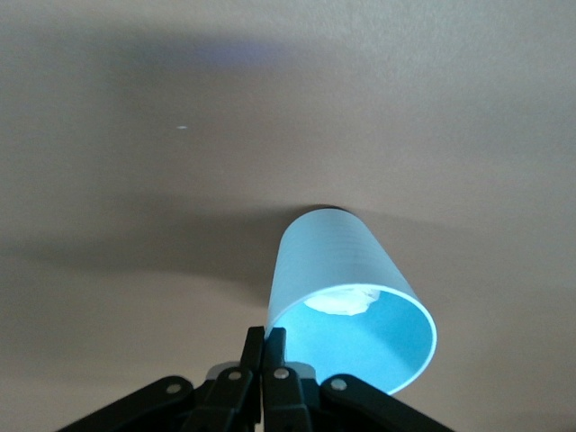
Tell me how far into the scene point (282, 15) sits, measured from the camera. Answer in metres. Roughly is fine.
0.16 m.
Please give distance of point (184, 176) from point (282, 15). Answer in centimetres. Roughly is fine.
10 cm.
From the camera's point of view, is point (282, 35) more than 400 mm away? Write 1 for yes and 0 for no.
0
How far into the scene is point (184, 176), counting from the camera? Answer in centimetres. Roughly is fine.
20 cm.
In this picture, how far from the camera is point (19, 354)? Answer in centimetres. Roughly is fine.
26 cm.
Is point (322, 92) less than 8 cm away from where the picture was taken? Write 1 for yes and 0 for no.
0
